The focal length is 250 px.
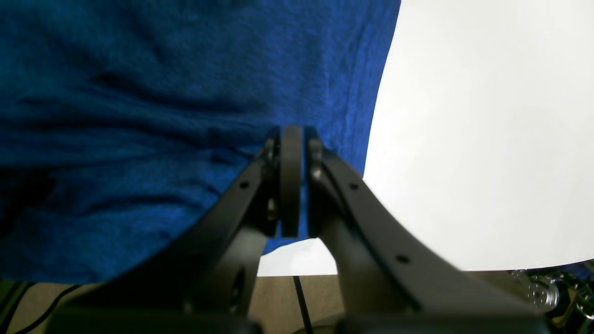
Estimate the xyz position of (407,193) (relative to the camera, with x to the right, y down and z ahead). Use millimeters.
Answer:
(90, 21, 210)

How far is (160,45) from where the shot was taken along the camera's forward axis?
127mm

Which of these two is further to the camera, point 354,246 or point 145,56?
point 145,56

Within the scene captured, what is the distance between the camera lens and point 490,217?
242mm

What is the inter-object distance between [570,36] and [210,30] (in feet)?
0.868

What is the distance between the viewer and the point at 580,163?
0.245m

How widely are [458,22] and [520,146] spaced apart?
5.02 inches

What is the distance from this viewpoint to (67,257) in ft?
0.486

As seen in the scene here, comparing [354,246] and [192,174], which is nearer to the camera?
[354,246]

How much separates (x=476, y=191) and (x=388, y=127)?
4.50 inches

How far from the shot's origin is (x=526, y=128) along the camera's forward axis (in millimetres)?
214

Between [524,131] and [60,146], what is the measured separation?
1.081ft

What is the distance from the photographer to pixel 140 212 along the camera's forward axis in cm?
15.0

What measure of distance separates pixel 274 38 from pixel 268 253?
0.151 m

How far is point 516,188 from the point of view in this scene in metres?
0.236

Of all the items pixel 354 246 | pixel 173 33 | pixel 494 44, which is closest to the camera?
pixel 354 246

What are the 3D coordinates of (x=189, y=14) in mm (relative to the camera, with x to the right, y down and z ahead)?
(-55, -77, 128)

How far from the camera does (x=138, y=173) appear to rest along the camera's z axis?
0.145 meters

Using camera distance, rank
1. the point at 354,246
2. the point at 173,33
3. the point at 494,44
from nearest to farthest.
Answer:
the point at 354,246, the point at 173,33, the point at 494,44

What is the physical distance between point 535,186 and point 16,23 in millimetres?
388

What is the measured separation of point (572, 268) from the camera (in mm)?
339

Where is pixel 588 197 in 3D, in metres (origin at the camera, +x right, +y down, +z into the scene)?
(0.311, 0.033, 0.266)
